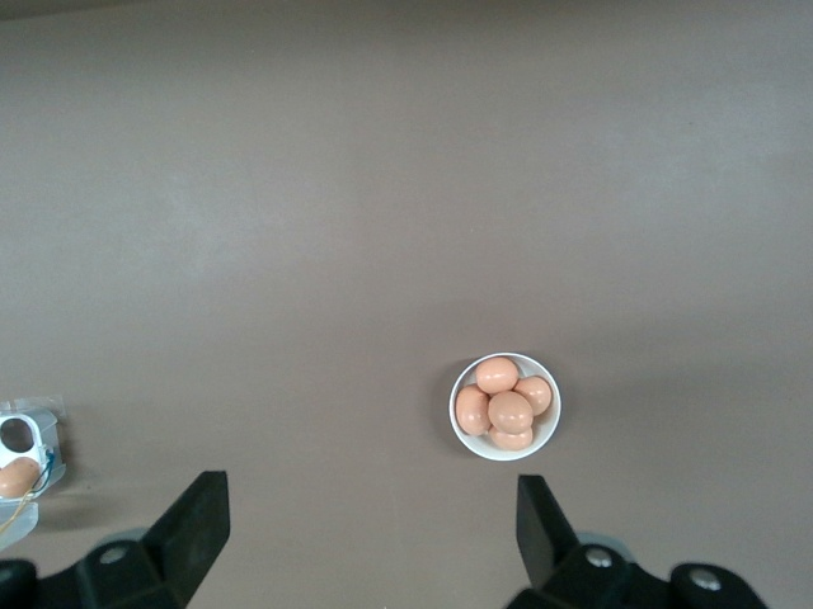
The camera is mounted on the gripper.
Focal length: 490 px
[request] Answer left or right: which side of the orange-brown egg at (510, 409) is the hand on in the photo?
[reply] left
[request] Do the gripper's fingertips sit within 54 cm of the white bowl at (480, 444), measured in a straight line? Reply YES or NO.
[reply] YES
